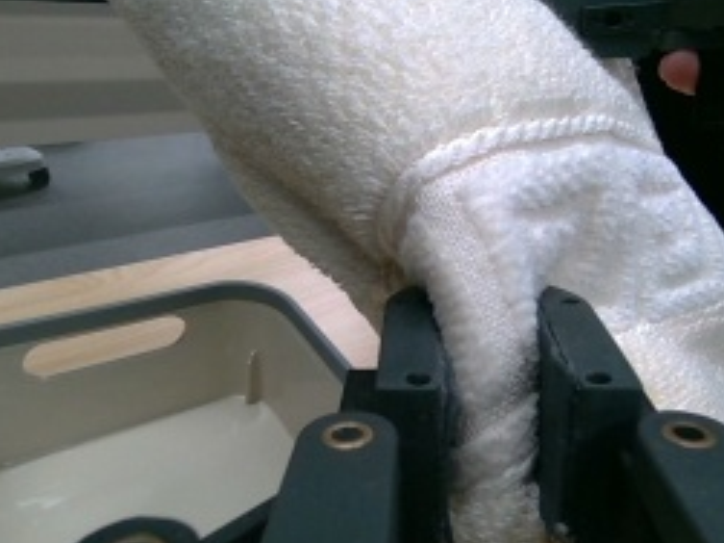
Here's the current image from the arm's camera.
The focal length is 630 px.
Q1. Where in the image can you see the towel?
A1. (558, 229)

